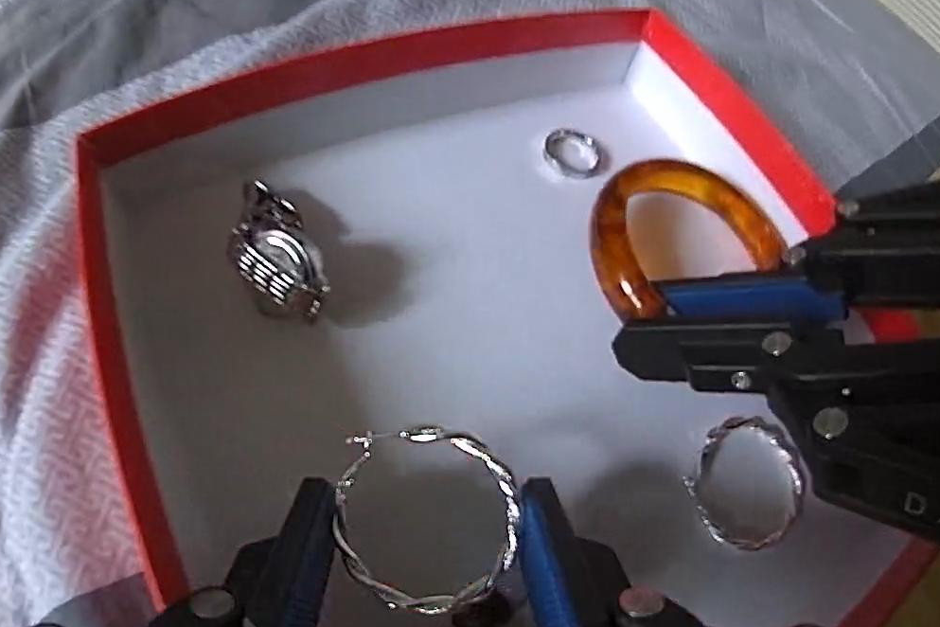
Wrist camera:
Edge to edge, how wide is the silver watch at <278, 265>?
2.1 centimetres
distance camera the red-rimmed box at <106, 311>
Options: 39.1 centimetres | 6.5 centimetres | 21.5 centimetres | 11.9 centimetres
11.9 centimetres
Give me the range from the camera to the silver watch at <278, 265>.
Options: 14.7 centimetres | 9.5 centimetres
14.7 centimetres
